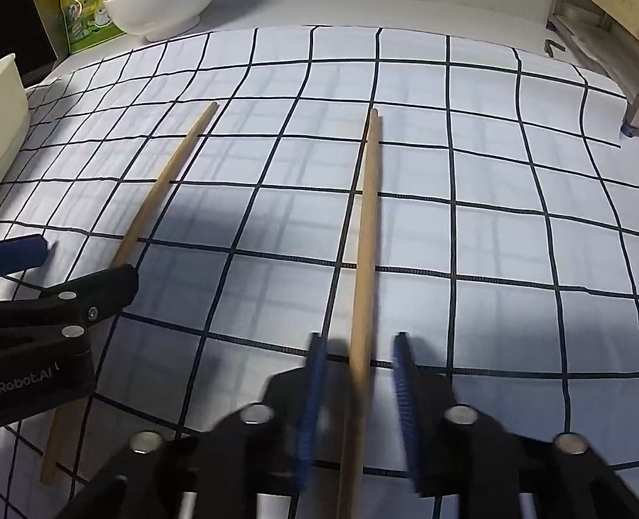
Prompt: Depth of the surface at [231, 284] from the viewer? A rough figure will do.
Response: Approx. 148 mm.

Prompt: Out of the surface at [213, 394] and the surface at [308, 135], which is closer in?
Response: The surface at [213, 394].

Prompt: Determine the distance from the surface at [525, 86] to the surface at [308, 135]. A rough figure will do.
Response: Approx. 144 mm.

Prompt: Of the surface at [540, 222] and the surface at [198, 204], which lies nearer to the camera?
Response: The surface at [540, 222].

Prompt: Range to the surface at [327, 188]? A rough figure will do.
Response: Approx. 170 mm.

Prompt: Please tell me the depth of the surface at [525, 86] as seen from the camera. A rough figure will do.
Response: Approx. 184 mm.

